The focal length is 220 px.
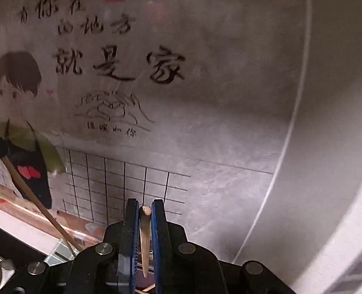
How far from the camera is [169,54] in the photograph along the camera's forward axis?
0.296 m

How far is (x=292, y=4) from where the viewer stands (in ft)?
0.771

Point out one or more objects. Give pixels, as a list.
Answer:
- chopstick (144, 238)

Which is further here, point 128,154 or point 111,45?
point 128,154

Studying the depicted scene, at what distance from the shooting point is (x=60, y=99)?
351 mm

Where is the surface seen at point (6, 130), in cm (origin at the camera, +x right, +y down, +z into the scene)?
(-41.8, -4.3, 40.6)

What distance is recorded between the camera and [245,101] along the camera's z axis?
1.011 ft

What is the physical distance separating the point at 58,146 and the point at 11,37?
0.261 meters

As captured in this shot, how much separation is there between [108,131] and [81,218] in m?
0.262

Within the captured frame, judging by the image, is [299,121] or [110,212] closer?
[299,121]

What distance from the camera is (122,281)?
0.213 ft

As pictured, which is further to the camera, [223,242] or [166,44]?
[223,242]

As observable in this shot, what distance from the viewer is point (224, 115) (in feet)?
1.056

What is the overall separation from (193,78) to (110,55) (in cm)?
13.4

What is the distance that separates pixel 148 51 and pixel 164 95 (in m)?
0.071

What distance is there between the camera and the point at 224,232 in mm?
420

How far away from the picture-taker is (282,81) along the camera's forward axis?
286mm

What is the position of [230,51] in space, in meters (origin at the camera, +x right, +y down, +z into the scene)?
(0.073, -0.132, 0.281)
